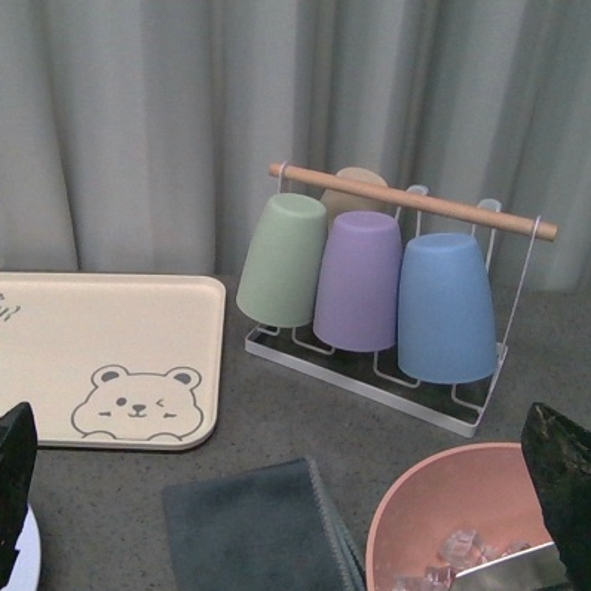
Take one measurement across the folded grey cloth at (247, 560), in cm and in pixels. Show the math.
True size: about 12.2 cm
Edges: (174, 576), (350, 538)
Size in the image = sqrt((350 - 174)^2 + (576 - 538)^2) = 180 px
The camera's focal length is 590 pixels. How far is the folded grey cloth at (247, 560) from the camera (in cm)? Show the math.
Distance = focal length * true size / size in the image = 590 * 12.2 / 180 = 40.0 cm
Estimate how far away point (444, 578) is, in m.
0.346
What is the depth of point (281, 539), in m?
0.407
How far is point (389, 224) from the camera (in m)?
0.484
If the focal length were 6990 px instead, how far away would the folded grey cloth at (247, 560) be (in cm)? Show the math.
Distance = focal length * true size / size in the image = 6990 * 12.2 / 180 = 473.8 cm
